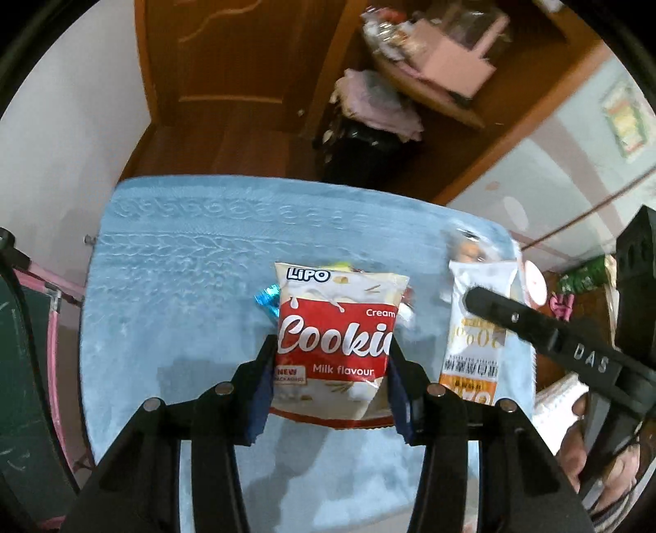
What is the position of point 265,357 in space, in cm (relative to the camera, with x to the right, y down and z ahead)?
(-2.4, 3.2, 9.5)

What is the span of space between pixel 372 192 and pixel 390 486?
37.4 cm

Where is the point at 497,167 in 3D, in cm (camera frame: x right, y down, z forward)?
(49.0, -31.7, 55.0)

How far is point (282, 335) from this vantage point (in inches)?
3.95

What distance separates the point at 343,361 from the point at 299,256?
0.183 m

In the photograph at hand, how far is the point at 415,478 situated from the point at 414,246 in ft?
0.986

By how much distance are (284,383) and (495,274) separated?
148 millimetres

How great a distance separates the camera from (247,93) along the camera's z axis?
0.908 metres

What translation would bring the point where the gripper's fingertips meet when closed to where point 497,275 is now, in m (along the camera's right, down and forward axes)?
(0.117, -0.036, 0.013)

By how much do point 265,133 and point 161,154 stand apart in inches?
21.48

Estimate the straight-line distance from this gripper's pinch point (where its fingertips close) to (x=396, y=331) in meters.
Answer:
0.163

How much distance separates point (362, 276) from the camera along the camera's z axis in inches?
4.46

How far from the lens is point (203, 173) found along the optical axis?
970mm

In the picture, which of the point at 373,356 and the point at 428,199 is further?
the point at 428,199

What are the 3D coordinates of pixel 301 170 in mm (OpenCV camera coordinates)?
(-116, -507, 1110)

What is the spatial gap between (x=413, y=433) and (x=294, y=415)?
51 mm

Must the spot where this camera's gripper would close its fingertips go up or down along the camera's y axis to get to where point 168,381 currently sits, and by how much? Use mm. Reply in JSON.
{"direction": "down", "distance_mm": 64}

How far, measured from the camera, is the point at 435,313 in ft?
0.960

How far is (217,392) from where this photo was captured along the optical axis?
0.239 feet

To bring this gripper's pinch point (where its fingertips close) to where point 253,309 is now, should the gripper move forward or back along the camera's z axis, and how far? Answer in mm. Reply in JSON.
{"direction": "forward", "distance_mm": 106}

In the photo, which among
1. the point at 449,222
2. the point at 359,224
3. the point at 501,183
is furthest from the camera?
the point at 501,183

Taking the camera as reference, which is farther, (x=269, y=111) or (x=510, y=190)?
(x=269, y=111)

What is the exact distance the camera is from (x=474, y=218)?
1.225 ft

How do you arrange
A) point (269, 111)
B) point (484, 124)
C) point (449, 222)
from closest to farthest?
point (449, 222)
point (484, 124)
point (269, 111)

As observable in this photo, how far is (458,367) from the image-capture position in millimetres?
135

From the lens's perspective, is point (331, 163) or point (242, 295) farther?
point (331, 163)

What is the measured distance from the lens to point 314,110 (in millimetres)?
1014
